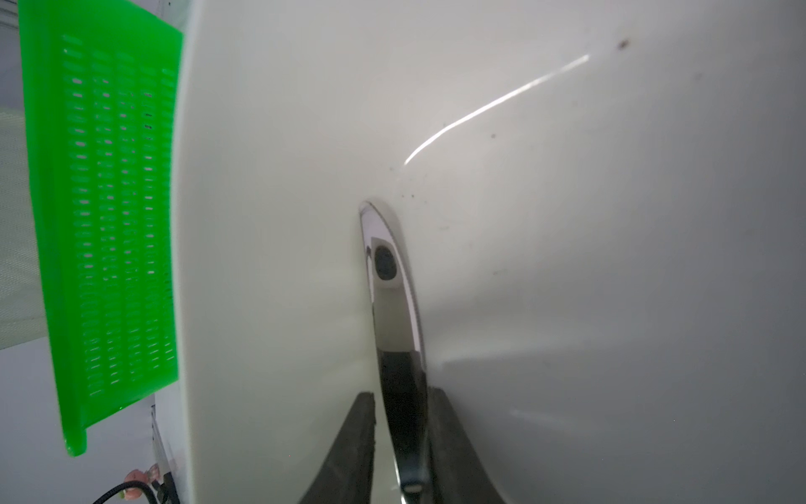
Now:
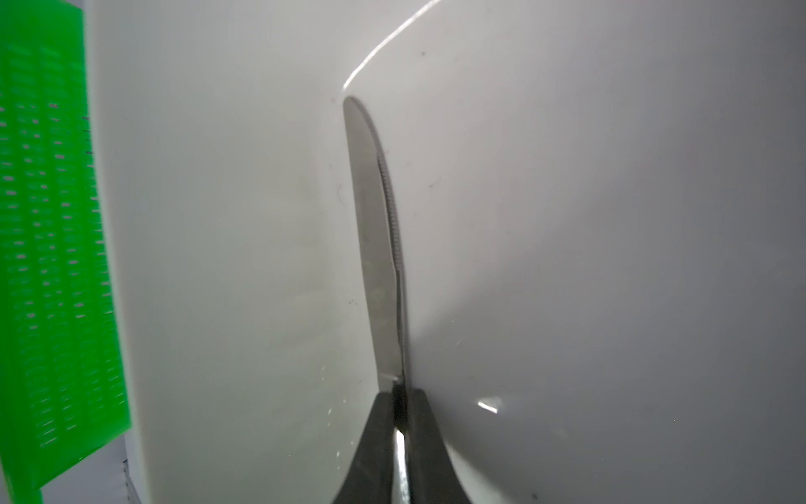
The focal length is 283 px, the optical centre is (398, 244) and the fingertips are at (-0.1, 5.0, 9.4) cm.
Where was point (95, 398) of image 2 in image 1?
[135, 360]
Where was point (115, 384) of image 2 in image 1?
[153, 351]
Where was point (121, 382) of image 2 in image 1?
[157, 348]
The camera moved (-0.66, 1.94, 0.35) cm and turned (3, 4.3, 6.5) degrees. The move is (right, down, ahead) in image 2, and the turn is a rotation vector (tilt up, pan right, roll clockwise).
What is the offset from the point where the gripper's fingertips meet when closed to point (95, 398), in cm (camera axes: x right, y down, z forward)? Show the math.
Match in image 1: (135, 360)
Lens distortion: small
Without the rotation = (135, 360) rotated by (-3, -4.3, -6.5) degrees = (102, 421)
Parallax in y = 421 - 398 = 23 px
Pixels from centre = 421 - 244 = 177 px
Depth = (focal length × move down - pixels from centre × move ahead) / parallax = (283 × 1.94 - 177 × 0.35) / 23 = (549.02 - 61.95) / 23 = 487.07 / 23 = 21.2 cm
Right of the camera ≈ -22.8 cm
Down from the camera ≈ 10.9 cm
From the fingertips = (right, down, depth) - fingertips = (-22.8, 10.9, 21.2) - (-0.1, 5.0, 9.4) = (-22.7, 5.9, 11.8) cm
Is that point where the fingertips would close? no
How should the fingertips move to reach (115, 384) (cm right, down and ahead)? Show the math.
Match in image 1: (153, 351)
Lens distortion: small, but non-square pixels can throw off triangulation
Depth by eye ≈ 22.3 cm
Right of the camera ≈ -22.4 cm
Down from the camera ≈ 10.4 cm
From the fingertips = (right, down, depth) - fingertips = (-22.4, 10.4, 22.3) - (-0.1, 5.0, 9.4) = (-22.3, 5.4, 12.9) cm
Is that point where the fingertips would close? no
